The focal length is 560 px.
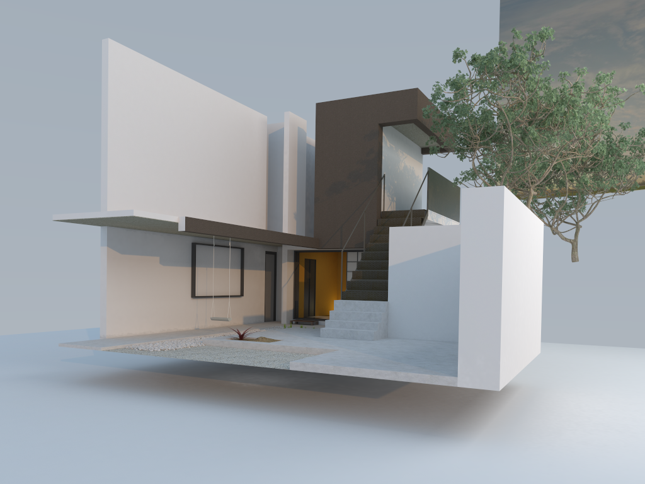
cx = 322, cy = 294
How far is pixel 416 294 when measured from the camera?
11033 millimetres

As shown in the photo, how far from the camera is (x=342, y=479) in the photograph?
527 cm

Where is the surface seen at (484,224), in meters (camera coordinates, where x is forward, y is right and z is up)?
(6.47, 1.88, 0.82)

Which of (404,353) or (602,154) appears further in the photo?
(602,154)

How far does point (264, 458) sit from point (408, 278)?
6.10 m

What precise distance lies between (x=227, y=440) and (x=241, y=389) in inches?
120

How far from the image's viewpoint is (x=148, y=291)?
11821 millimetres

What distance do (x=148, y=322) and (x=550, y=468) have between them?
8693 millimetres

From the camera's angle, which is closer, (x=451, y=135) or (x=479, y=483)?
(x=479, y=483)

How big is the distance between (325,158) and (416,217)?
9.62ft

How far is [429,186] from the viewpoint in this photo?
13637 millimetres

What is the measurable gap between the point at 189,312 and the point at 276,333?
8.15 ft

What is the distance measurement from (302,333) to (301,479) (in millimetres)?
6709

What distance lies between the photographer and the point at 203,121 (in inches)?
521

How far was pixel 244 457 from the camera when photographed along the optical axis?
19.2ft

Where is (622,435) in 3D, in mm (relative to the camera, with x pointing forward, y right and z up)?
(6999, 3778, -1768)

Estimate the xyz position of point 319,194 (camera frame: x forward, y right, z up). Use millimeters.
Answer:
(14409, -90, 2594)

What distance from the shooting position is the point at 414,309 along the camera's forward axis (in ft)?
36.3

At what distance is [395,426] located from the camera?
7248mm

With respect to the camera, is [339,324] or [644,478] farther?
[339,324]

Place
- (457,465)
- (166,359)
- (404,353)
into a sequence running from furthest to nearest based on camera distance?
(166,359), (404,353), (457,465)

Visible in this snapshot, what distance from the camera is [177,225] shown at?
1039 centimetres

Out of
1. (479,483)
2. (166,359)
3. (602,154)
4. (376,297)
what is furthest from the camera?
(602,154)
